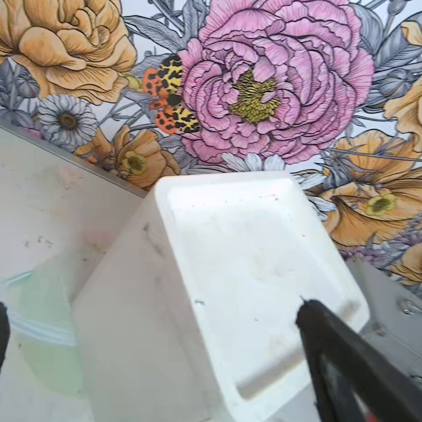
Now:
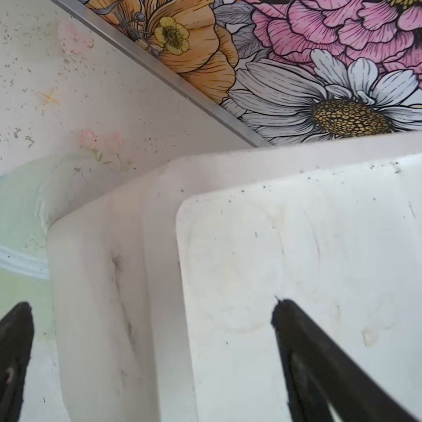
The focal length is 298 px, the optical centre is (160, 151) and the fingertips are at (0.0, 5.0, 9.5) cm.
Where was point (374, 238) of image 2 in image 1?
[273, 228]
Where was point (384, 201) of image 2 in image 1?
[271, 211]
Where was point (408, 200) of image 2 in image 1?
[286, 211]
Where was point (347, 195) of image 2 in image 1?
[248, 209]
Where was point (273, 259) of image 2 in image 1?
[216, 235]
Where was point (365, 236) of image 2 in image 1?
[268, 227]
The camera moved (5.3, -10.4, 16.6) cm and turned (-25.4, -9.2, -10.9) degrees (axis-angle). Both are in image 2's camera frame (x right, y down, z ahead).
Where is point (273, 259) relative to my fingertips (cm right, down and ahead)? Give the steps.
Match in image 1: (216, 235)
Lens distortion: small
Corrected for the turn = (216, 235) rotated by (25.4, 9.2, 10.9) degrees = (261, 115)
Shift in y = 115 - 259 = -144 px
Pixels from centre = 115 - 151 = -36 px
Depth = (focal length * move down - pixels from centre * move ahead) / shift = (298 * (-10.4) - (-36) * 16.6) / (-144) = (-3099.2 - (-597.6)) / (-144) = -2501.6 / (-144) = 17.4 cm
Right of the camera ~ 6.6 cm
Down from the camera ~ 5.9 cm
From the fingertips = (right, down, depth) - fingertips = (6.6, 5.9, 17.4) - (0.0, 5.0, 9.5) = (6.6, 0.9, 7.9) cm
Would closing now pinch that exact spot? no
